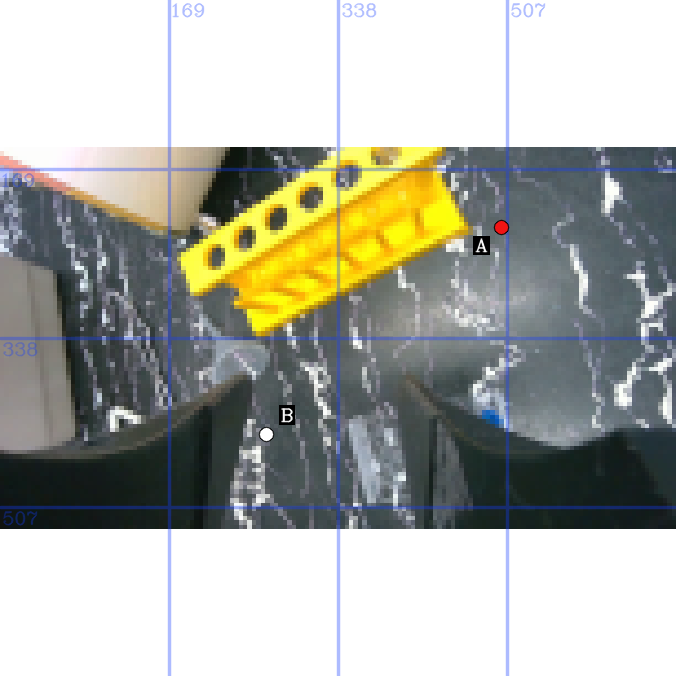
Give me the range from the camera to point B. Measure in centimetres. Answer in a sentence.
In camera coordinates, point B has a depth of 37.7cm.

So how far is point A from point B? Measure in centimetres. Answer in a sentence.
The vector from point A to point B has a length of 30.9cm.

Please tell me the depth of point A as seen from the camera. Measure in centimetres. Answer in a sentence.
In this image, the depth of point A is roughly 30.1cm.

